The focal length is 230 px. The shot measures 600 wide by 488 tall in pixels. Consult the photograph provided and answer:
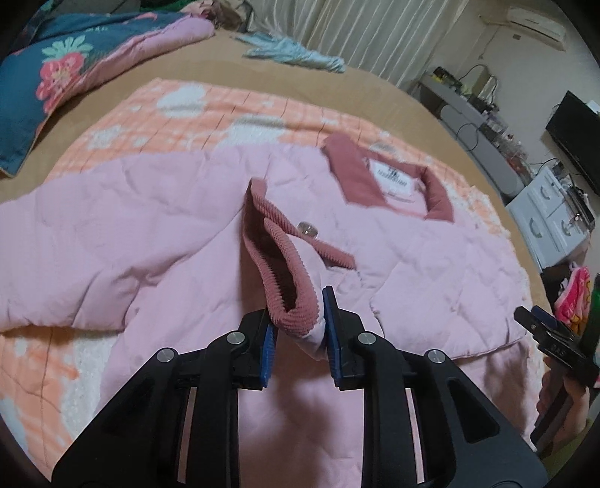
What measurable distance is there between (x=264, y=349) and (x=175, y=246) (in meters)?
0.11

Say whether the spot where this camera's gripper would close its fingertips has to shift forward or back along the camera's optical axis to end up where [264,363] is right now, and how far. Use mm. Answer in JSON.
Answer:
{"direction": "back", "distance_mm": 60}

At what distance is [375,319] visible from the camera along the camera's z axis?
0.468 feet

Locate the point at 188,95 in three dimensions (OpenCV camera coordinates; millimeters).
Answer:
(-210, -273, 337)

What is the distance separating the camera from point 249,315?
0.09 metres

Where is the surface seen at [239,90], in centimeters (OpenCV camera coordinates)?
(-12.8, -31.8, 40.7)

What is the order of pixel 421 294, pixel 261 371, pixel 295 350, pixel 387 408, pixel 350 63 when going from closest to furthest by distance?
pixel 387 408
pixel 261 371
pixel 295 350
pixel 421 294
pixel 350 63

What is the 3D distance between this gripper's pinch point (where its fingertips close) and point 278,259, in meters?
0.03

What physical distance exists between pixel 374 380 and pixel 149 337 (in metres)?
0.12

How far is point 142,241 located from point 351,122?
1.483 ft

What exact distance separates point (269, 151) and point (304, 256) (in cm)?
17.6

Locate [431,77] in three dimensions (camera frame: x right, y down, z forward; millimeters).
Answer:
(1464, -1802, 1793)

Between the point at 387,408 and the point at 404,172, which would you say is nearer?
the point at 387,408

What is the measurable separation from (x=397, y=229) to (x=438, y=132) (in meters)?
0.94

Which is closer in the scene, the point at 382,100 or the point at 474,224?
the point at 474,224

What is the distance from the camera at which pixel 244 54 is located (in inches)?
24.07

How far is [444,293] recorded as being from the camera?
6.94 inches

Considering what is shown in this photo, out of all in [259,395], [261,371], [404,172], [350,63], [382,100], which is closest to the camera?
[261,371]

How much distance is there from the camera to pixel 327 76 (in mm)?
704

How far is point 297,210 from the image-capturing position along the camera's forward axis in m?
0.19

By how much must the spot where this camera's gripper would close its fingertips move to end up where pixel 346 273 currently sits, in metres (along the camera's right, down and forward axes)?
(0.033, -0.011, 0.030)

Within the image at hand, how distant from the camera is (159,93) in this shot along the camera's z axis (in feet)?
1.05

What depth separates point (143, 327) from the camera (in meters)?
0.11

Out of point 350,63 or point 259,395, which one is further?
point 350,63

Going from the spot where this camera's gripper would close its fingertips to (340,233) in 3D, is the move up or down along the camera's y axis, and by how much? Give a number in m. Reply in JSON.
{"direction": "up", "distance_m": 0.040}

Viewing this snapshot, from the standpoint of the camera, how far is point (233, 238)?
171 millimetres

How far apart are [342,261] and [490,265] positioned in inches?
9.64
